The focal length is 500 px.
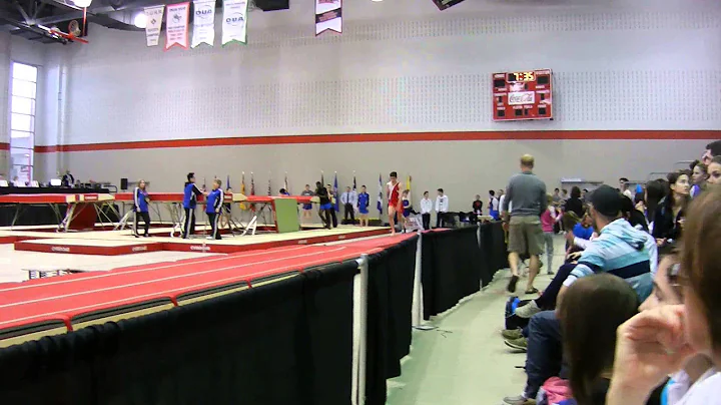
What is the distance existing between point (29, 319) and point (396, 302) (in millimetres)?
2606

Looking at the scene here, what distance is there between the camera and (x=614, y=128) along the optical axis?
17828mm

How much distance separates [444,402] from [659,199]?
15.4 feet

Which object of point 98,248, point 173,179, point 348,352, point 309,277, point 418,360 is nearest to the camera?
point 309,277

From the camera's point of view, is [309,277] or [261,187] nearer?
[309,277]

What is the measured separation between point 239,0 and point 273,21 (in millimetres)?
5703

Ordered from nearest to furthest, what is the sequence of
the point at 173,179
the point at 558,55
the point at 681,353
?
the point at 681,353 → the point at 558,55 → the point at 173,179

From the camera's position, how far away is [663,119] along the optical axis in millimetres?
17531

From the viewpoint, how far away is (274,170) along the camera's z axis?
20.8 metres

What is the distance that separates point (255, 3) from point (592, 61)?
1330cm

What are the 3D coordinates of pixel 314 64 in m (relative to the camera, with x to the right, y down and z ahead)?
(-1.86, -5.63, 20.41)

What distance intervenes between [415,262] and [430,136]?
49.0 feet

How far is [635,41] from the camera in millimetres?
17891

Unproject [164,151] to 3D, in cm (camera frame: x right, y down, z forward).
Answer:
(-868, -224, 2214)

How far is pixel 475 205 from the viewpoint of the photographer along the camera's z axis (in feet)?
59.9

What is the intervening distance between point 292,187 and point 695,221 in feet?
66.4

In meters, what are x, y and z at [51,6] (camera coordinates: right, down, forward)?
(-13.48, -8.54, 21.78)

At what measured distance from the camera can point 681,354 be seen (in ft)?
3.37

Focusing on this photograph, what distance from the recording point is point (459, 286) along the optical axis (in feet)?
21.3

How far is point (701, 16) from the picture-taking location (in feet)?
57.6

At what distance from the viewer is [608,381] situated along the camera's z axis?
170 cm

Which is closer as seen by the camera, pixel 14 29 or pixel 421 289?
pixel 421 289

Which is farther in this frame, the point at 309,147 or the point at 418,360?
the point at 309,147
